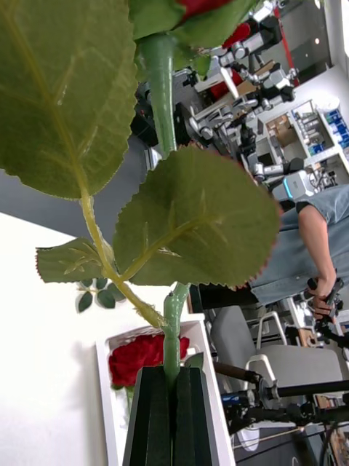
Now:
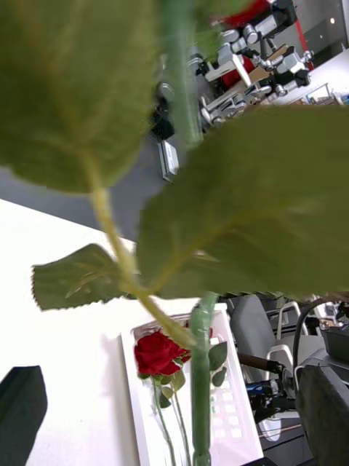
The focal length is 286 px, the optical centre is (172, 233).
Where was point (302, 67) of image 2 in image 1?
[288, 83]
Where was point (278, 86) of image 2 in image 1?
[264, 100]
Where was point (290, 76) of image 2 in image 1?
[276, 92]
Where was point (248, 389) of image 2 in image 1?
[224, 399]
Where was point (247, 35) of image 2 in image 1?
[235, 50]
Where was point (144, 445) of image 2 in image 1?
[114, 459]
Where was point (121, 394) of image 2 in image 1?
[93, 405]
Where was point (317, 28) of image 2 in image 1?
[303, 47]
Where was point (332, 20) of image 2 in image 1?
[317, 41]
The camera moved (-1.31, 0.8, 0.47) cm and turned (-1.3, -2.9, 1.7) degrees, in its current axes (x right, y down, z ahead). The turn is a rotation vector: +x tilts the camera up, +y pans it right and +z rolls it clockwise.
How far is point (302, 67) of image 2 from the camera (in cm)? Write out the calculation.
In image 1: (288, 83)
Lens distortion: small
Corrected for the turn = (288, 83) rotated by (1.3, 2.9, -1.7) degrees = (302, 67)
Disparity in x = 302 - 302 = 0 px, too small to triangulate
Depth by eye ≈ 323.8 cm
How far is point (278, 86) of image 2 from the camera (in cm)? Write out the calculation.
In image 1: (264, 100)
Lens distortion: small
Corrected for the turn = (264, 100) rotated by (1.3, 2.9, -1.7) degrees = (277, 87)
Disparity in x = 277 - 278 = -1 px, too small to triangulate
Depth by eye ≈ 323.3 cm
